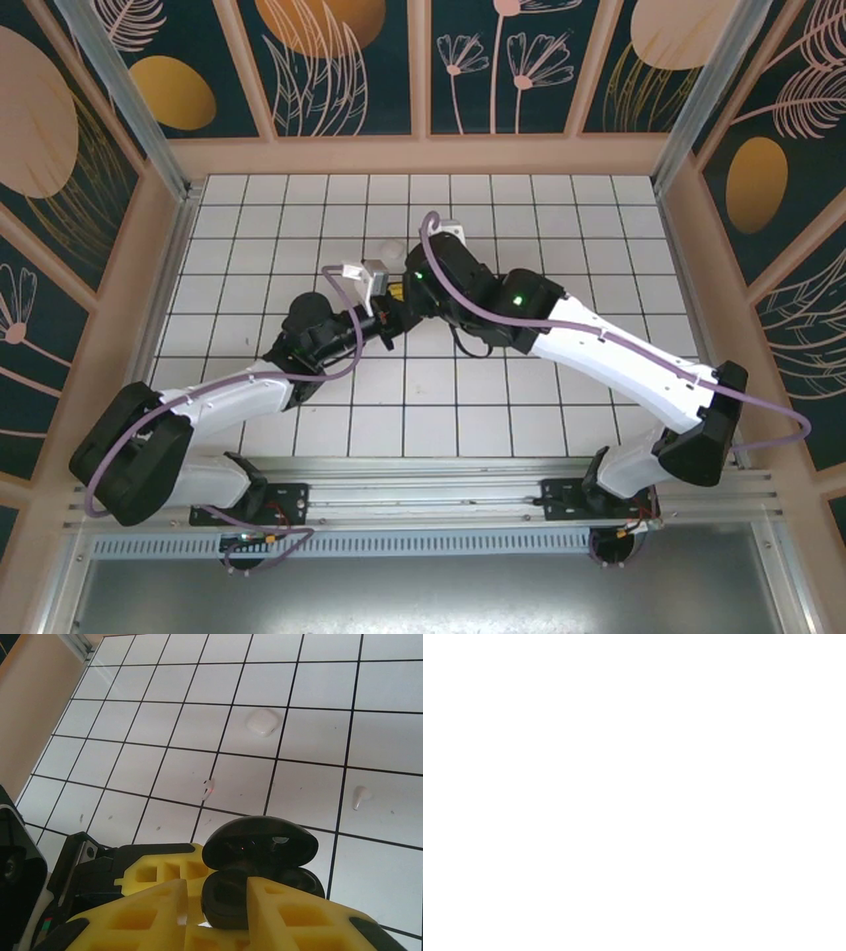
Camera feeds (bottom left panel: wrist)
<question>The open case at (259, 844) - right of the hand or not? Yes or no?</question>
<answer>Yes</answer>
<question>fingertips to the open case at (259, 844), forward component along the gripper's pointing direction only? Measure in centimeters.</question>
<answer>2.1</answer>
